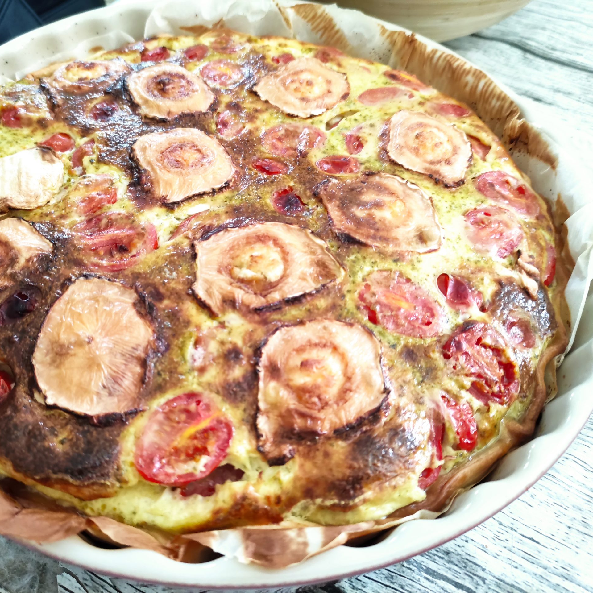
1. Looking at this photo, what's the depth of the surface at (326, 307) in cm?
around 25.4 cm
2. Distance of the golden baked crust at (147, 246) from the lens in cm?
around 26.8 cm
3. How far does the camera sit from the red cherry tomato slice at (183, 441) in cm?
around 23.0 cm
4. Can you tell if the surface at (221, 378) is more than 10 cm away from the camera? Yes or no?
yes
